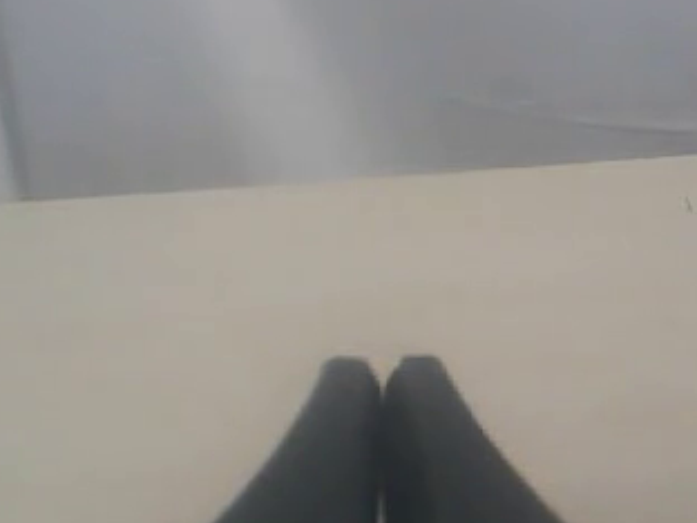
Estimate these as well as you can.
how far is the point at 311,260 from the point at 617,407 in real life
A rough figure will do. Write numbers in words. Twenty-three centimetres.
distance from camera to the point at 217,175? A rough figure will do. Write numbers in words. Ninety-two centimetres.
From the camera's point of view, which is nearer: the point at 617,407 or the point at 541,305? The point at 617,407.
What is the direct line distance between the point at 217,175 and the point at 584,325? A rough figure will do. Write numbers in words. Forty-one centimetres.
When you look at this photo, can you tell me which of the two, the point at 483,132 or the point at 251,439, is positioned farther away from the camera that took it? The point at 483,132.
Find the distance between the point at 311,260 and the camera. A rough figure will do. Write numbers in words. Sixty-nine centimetres.
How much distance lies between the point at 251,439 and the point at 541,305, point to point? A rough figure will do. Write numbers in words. Nineteen centimetres.
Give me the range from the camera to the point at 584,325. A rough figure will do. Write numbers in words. Sixty centimetres.
